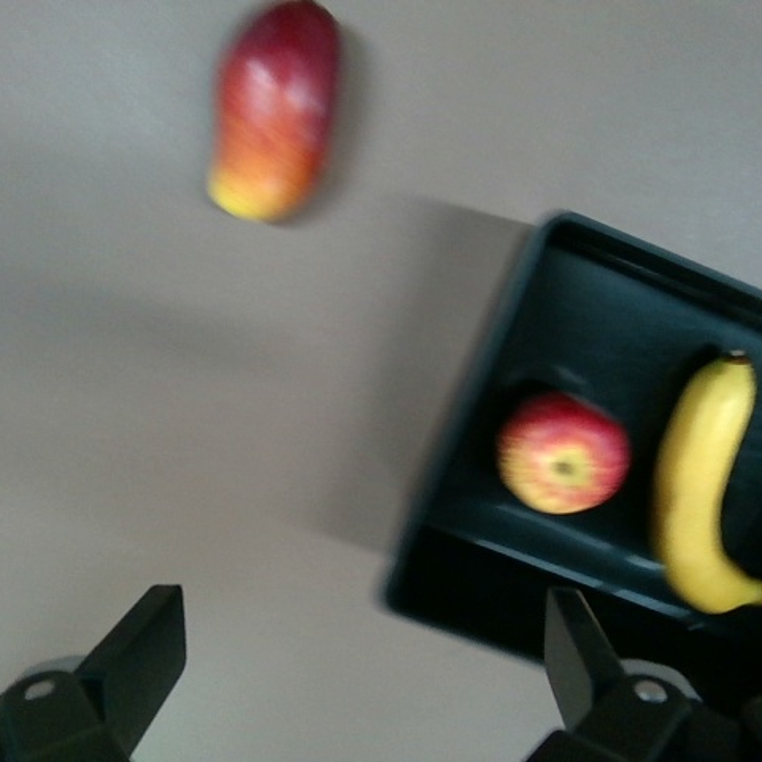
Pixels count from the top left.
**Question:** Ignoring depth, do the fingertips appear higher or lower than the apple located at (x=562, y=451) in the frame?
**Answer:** In the frame, the fingertips appear lower than the apple located at (x=562, y=451).

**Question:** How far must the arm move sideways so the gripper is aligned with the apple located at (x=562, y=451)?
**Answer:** Something like 10.2 cm right.

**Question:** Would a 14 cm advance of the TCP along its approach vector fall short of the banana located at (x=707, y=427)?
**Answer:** Yes

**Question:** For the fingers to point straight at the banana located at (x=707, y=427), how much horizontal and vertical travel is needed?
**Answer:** Move the gripper 19.9 cm right and 1.8 cm up.

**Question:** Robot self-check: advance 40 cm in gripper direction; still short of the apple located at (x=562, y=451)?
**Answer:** No

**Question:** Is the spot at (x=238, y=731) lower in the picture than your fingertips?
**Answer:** Yes.

